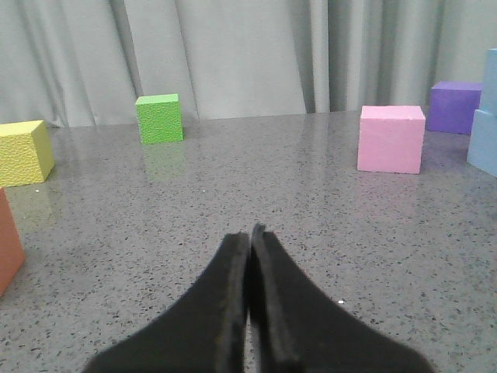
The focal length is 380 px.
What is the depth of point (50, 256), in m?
0.298
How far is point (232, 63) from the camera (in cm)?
66.6
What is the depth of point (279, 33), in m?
0.641
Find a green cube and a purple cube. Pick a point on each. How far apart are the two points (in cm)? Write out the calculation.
Green cube: at (159, 113), depth ≈ 54.8 cm
Purple cube: at (454, 101), depth ≈ 51.5 cm
Difference across the image ≈ 40.5 cm
Depth difference = 54.8 - 51.5 = 3.3 cm
Distance = √(difference across the image² + depth difference²) = √(40.5² + 3.3²) = 40.6 cm
